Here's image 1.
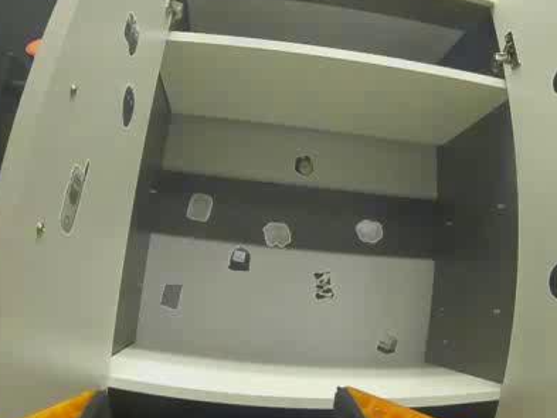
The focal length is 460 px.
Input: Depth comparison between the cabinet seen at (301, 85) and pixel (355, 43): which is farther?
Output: pixel (355, 43)
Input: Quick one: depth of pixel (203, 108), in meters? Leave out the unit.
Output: 0.735
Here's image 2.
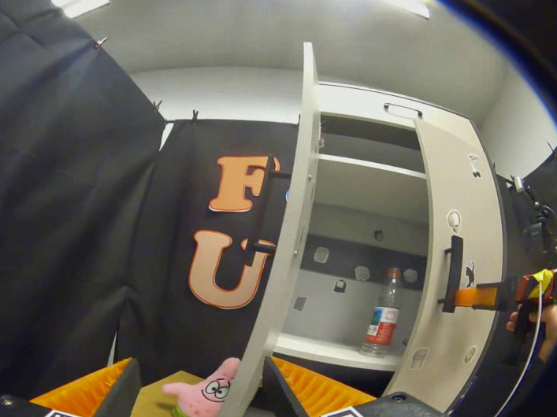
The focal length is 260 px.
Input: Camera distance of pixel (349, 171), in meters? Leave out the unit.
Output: 0.599
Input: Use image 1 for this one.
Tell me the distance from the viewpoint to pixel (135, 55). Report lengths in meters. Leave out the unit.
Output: 0.387
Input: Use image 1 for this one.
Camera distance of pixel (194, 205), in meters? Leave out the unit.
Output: 0.738
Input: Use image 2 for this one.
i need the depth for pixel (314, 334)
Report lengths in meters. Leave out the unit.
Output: 0.646
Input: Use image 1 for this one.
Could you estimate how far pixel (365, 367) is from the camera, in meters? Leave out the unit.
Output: 0.684
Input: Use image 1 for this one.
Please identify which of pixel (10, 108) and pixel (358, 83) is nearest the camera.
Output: pixel (358, 83)
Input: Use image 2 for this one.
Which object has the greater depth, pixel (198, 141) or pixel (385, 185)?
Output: pixel (198, 141)
